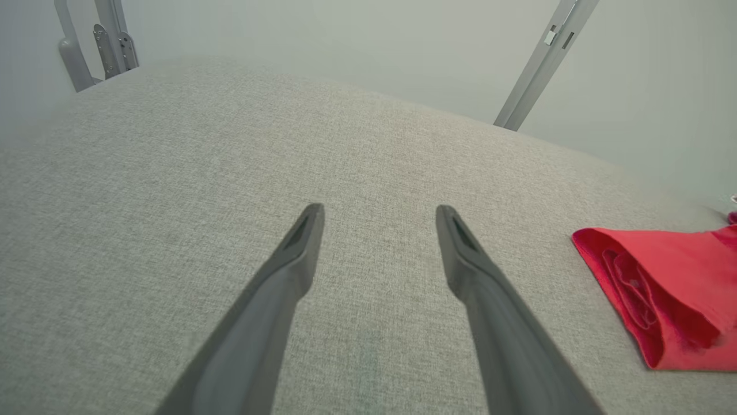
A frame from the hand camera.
does the camera sit more than 41 cm from the point at (258, 57)
Answer yes or no.
Answer:
yes
Could you check which is nearer to the camera, the garment at pixel (661, 289) or the point at (610, 282)? Tell me briefly.
Answer:
The garment at pixel (661, 289) is the nearer one.
How much distance lies between the garment at pixel (661, 289) and the point at (431, 151), point to point, in cm? Tell me briefly.
Answer:
21.1 cm
Do you think the point at (229, 49) or the point at (431, 151) is closer to the camera? Tell me briefly.
Answer:
Should be the point at (431, 151).
Of the two, the point at (373, 241) and the point at (508, 78), which is closest to the camera? Tell me briefly.
Answer:
the point at (373, 241)
distance camera the point at (553, 40)
[cm] Tell me briefly.
Answer:
I'd estimate 60.7 cm.
What's the length of the vector from the point at (229, 49) to the point at (258, 57), in cm? Tell me briefly.
Answer:
Roughly 7.4 cm in a straight line.
